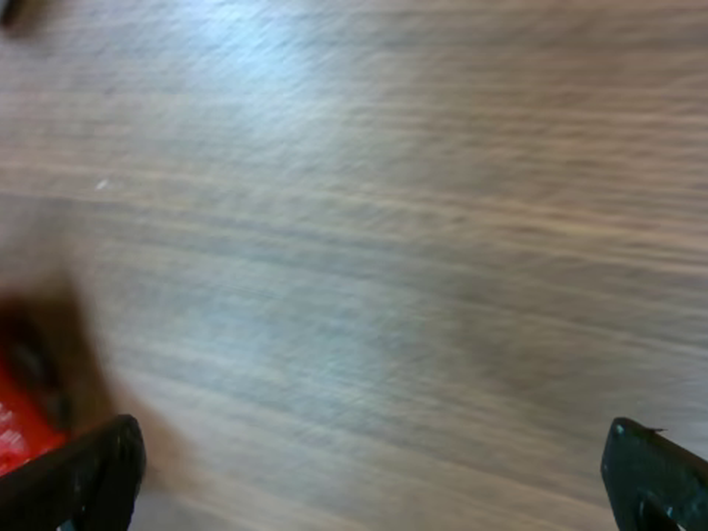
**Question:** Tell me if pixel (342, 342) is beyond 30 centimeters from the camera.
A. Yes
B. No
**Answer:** B

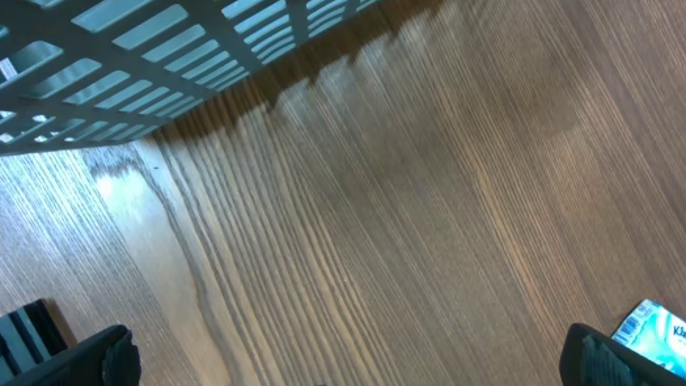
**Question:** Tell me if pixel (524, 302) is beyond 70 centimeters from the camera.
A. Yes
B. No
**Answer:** B

